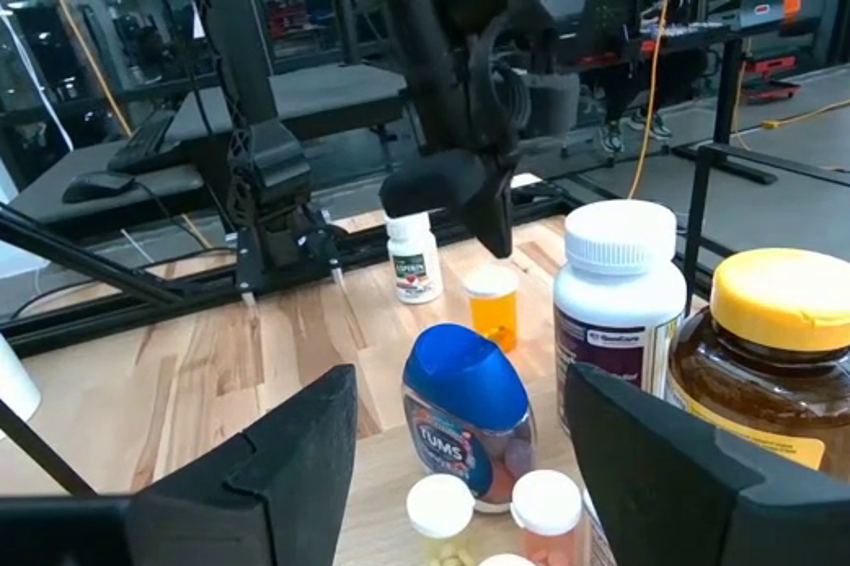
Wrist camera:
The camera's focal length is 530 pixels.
the white cap located at column 622, row 230 along-axis distance ahead of gripper: 13.9 cm
the yellow cap located at column 792, row 296 from gripper fingertips: 12.5 cm
end effector tip to the white bottle located at column 411, row 238 distance: 40.7 cm
the blue-capped bottle located at column 465, row 400 up/down from approach axis (gripper frame): Down by 6.8 cm
the white cap located at column 622, row 230 horizontal side vs hand: Right
fingers to the blue-capped bottle located at column 465, row 400 forward along the tool axis: 10.4 cm
